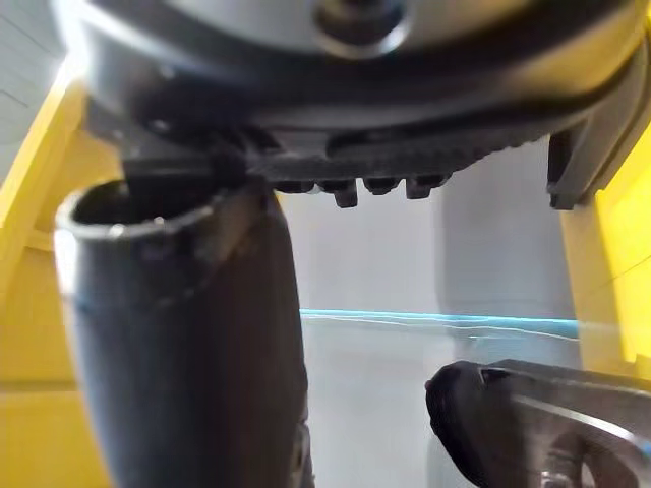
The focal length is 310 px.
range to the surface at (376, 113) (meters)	0.07
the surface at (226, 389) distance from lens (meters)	0.04
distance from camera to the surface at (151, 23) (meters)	0.05
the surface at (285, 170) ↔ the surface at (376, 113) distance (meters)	0.02
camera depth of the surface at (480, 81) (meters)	0.06
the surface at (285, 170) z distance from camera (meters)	0.06
